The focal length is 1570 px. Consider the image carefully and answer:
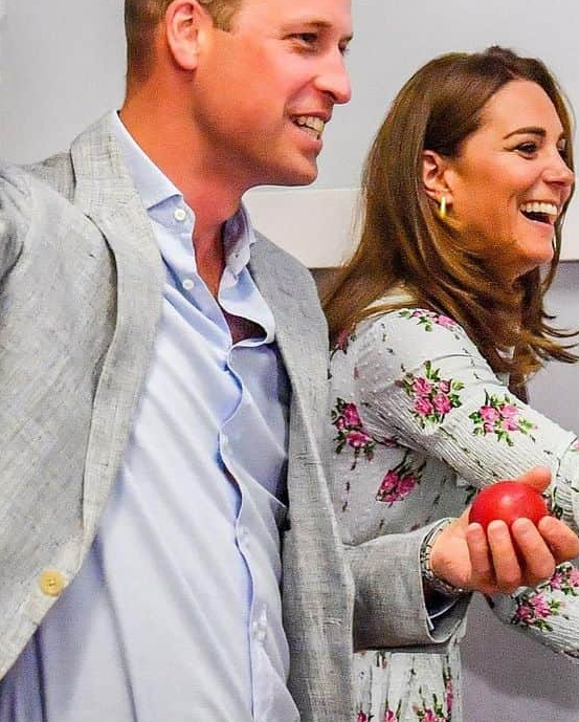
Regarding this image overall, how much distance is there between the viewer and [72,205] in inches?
56.8

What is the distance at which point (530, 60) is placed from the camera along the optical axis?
217 cm

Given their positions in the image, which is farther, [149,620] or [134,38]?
[134,38]

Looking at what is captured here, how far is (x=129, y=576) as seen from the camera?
1.41m

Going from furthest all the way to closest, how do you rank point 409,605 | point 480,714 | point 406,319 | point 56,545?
1. point 480,714
2. point 406,319
3. point 409,605
4. point 56,545

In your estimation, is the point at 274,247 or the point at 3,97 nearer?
the point at 274,247

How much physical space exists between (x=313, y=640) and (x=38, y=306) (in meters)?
0.45

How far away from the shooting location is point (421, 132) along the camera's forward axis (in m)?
2.10

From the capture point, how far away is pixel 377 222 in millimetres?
2110

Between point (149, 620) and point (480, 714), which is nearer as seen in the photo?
point (149, 620)

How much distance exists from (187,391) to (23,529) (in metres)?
0.24

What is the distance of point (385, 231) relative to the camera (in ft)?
6.89

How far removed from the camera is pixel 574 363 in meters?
2.25

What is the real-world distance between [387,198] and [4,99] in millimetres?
848

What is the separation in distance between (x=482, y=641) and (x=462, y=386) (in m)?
0.68

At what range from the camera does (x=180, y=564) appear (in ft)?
4.70

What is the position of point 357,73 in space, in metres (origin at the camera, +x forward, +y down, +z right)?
(2.46, -0.45, 0.11)

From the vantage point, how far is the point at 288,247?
2476mm

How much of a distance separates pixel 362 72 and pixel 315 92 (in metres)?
0.84

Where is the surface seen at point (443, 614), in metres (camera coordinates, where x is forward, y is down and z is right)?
(1.63, 0.26, 0.16)

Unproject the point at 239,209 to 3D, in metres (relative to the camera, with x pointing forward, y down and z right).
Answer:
(1.68, -0.16, -0.05)

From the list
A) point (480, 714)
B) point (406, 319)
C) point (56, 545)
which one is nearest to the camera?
point (56, 545)

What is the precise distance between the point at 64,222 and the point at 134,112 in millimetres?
293
